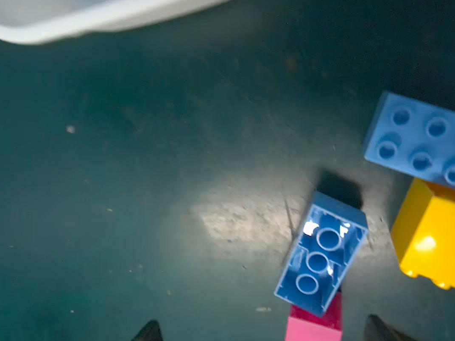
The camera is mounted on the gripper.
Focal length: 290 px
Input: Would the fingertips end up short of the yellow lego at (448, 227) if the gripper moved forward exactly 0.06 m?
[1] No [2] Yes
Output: 1
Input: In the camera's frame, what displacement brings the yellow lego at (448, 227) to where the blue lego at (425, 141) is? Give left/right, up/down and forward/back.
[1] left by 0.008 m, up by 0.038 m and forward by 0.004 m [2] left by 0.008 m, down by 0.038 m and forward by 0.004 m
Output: 1
